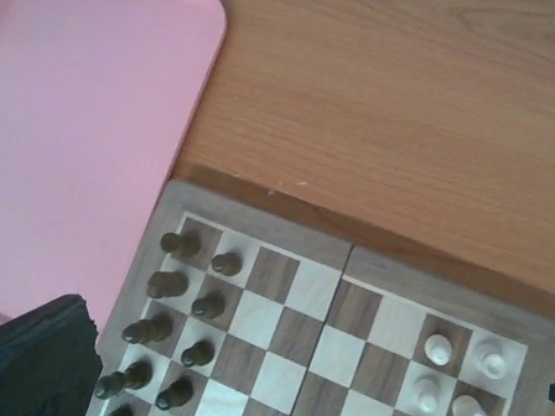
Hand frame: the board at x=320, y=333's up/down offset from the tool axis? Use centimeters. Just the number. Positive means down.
16.6

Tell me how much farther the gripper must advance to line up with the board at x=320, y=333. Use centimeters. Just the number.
16.3

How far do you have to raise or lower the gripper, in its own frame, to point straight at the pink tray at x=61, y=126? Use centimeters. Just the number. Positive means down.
7.8

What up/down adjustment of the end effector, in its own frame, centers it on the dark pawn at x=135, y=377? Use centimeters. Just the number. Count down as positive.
19.1

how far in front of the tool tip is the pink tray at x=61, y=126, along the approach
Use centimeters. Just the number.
30.2

